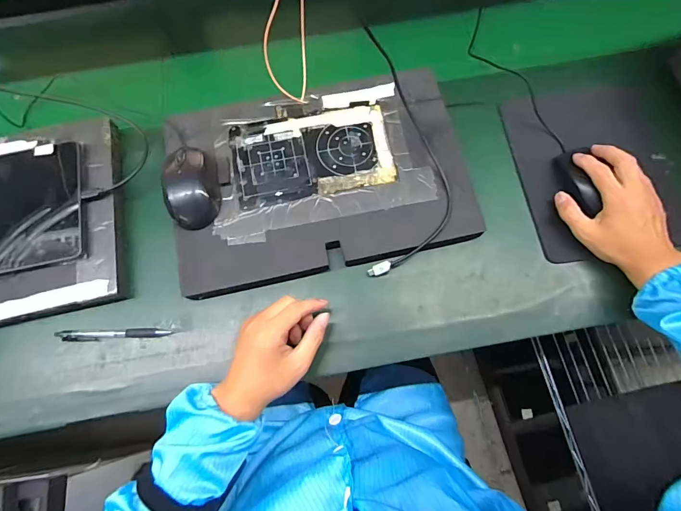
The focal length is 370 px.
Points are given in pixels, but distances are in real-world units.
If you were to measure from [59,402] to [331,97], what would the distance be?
0.513 meters

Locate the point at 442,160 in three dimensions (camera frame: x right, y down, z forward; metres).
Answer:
(0.135, -0.125, 0.489)

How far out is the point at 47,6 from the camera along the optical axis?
0.647 m

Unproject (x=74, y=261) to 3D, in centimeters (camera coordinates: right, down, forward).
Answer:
(-32.9, 0.7, 45.9)

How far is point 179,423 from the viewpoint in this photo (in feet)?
1.348

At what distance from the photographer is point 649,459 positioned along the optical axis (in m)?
0.436

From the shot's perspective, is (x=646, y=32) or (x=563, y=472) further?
(x=563, y=472)

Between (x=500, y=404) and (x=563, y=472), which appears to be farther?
(x=500, y=404)

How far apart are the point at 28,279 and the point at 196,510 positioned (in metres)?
0.342

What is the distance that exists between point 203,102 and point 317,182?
247mm

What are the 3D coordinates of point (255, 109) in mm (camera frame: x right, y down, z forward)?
(-121, -207, 526)

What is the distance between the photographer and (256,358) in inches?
15.14

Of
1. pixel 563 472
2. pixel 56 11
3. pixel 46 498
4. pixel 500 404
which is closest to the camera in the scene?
pixel 46 498

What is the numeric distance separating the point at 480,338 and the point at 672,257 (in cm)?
23.3

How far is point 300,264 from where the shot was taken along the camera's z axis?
0.468 meters

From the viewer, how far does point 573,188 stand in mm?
488

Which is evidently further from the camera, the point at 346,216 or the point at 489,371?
the point at 489,371

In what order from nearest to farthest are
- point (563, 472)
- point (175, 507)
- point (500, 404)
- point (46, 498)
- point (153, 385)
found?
point (175, 507) → point (153, 385) → point (46, 498) → point (563, 472) → point (500, 404)

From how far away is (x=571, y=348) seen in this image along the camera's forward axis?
59.8 cm

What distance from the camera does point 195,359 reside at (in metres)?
0.450

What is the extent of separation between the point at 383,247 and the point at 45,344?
43.0 cm

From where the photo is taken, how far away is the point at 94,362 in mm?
448

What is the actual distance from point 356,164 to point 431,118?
0.414ft
